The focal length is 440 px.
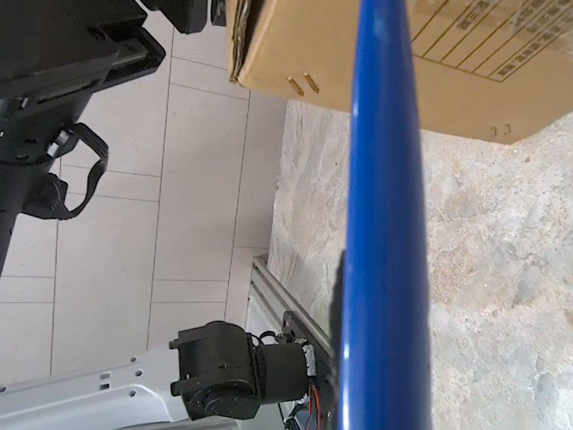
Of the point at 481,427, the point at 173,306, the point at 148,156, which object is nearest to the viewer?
the point at 481,427

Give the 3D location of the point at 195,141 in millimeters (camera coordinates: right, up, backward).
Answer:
(-138, 109, -760)

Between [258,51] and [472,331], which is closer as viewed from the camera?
[258,51]

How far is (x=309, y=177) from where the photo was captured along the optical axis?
603 mm

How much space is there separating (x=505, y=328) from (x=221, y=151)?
59.3cm

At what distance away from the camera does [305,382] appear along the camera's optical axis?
50.0 cm

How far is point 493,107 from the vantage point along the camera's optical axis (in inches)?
8.46

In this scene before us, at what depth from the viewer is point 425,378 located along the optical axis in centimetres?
5.8

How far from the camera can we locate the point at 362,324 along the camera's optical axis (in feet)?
0.198

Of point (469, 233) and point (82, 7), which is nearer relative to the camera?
point (82, 7)

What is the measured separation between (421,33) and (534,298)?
0.165m

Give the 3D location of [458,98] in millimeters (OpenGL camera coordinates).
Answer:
(86, 54, -207)

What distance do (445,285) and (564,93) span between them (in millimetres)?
158

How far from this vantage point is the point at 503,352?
0.843ft

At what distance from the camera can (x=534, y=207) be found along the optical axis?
0.243m

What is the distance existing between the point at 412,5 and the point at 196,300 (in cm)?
71.8

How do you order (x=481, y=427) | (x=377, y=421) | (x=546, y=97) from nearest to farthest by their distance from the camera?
(x=377, y=421), (x=546, y=97), (x=481, y=427)

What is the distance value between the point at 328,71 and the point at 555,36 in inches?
3.76

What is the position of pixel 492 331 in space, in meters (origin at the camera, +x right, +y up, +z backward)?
(0.137, -0.073, -0.268)

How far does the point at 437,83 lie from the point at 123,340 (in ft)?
2.385

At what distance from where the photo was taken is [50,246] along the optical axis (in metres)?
0.736

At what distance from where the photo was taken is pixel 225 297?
82.4 cm

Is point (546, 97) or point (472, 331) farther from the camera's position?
point (472, 331)
